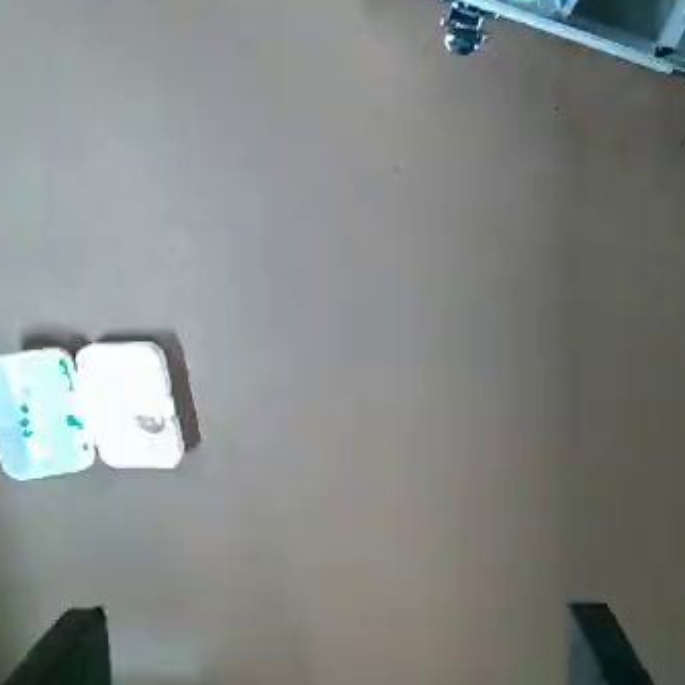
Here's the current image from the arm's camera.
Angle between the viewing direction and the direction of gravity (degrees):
25
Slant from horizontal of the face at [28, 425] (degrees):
15
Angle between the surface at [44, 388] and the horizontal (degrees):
14
